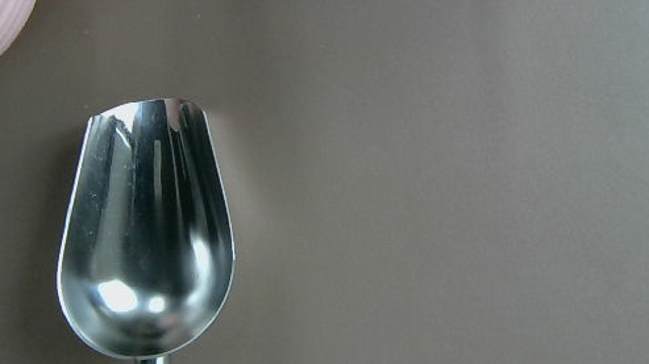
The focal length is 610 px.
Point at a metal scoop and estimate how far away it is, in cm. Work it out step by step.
Position in the image: (146, 250)
Edges: (61, 252), (229, 283)
Apparent size = √((229 − 61)² + (283 − 252)²) = 171 px
Physical size ≈ 9.6 cm
Depth = focal length × physical size / apparent size = 610 × 9.6 / 171 = 34.2 cm
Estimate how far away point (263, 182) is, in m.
0.369
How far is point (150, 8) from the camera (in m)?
0.380
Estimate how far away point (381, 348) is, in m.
0.359
